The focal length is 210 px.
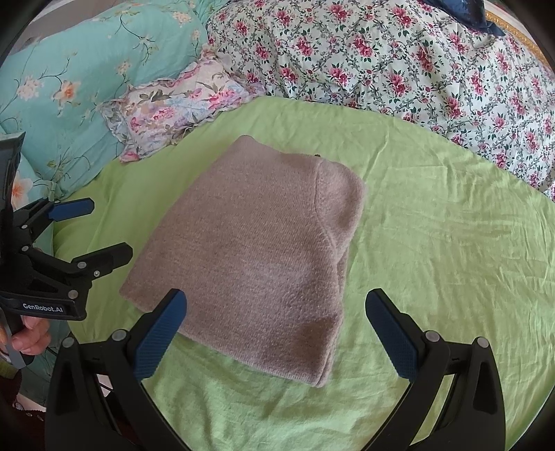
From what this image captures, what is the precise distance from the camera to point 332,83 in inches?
16.85

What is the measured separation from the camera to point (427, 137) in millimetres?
362

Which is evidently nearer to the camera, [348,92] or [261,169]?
[261,169]

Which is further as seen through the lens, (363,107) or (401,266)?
(363,107)

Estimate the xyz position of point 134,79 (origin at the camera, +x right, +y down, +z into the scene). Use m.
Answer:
(-0.395, -0.420, 0.390)

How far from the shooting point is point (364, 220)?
276 millimetres

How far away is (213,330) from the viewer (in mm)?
165

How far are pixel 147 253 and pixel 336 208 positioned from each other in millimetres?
219

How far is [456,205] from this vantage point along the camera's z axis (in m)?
0.272

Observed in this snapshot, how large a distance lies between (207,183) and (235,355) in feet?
0.631

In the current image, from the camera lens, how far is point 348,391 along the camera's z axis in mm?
148

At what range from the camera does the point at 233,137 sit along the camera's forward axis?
0.445 metres

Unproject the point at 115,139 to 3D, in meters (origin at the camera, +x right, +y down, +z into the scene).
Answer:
(-0.464, -0.259, 0.452)

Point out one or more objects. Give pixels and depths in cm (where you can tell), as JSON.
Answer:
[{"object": "small floral pillow", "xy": [177, 104], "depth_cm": 46.2}, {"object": "beige knitted garment", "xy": [257, 250], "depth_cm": 19.2}, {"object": "light green sheet", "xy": [444, 250], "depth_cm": 23.3}, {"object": "teal flowered quilt", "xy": [80, 76]}]

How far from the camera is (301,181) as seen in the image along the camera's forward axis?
0.248m

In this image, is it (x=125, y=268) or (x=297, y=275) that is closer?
(x=297, y=275)

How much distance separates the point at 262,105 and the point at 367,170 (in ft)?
1.127

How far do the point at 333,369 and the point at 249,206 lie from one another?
0.610ft
